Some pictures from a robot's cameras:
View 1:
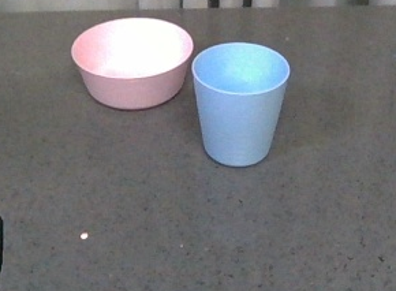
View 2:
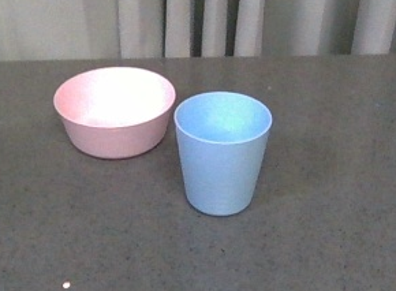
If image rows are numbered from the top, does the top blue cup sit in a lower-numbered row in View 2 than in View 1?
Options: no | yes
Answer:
no
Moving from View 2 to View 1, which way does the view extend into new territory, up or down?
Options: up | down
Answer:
down
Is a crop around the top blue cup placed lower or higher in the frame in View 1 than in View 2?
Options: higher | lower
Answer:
higher
